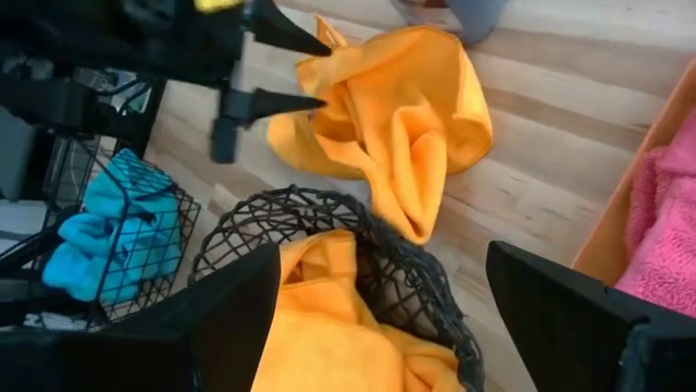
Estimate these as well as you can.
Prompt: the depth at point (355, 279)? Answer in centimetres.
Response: Around 35.3 cm

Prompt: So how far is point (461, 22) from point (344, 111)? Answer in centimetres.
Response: Around 14.2 cm

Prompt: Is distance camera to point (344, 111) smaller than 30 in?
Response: Yep

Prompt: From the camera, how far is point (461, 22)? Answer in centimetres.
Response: Around 30.6 cm

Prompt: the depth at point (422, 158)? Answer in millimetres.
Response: Around 315 mm

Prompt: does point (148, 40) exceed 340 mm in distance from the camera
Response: Nope

